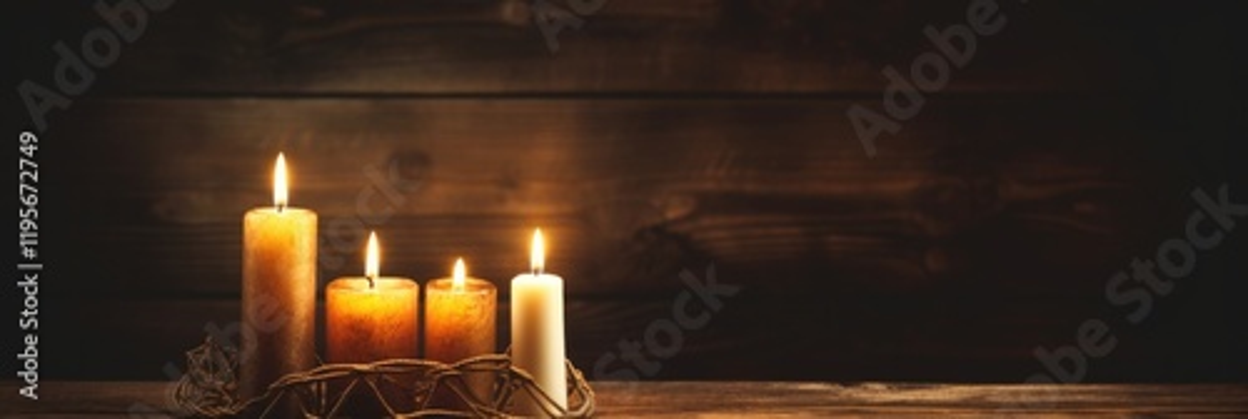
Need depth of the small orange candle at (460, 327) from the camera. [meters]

Depth: 1.7 meters.

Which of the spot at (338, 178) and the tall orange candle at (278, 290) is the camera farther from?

The spot at (338, 178) is the farther one.

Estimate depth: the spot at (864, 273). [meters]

Its depth is about 2.0 meters.

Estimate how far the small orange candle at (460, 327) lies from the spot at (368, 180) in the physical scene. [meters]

Roughly 0.3 meters in a straight line.

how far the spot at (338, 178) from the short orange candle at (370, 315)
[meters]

About 0.3 meters apart.

